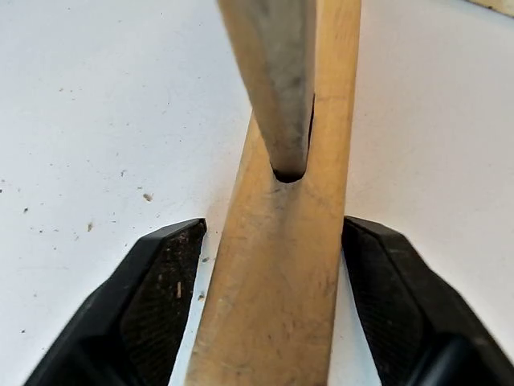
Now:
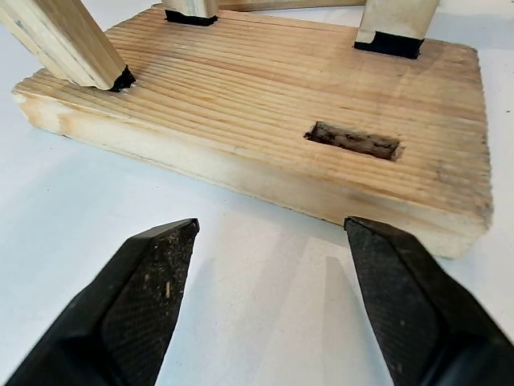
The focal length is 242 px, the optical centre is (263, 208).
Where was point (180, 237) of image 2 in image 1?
on the gripper
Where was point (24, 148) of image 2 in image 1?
out of view
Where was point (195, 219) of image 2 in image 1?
on the gripper
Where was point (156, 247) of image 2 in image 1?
on the gripper
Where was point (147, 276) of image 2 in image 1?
on the gripper
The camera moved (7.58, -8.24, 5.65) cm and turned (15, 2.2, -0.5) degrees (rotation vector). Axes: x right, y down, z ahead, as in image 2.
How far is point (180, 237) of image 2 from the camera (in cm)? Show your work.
Same point in image 1: it moves with the camera, so can't triangulate
Estimated depth: about 8.3 cm
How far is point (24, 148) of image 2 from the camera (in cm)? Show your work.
Same point in image 1: out of view, so can't triangulate
Estimated depth: about 16.3 cm
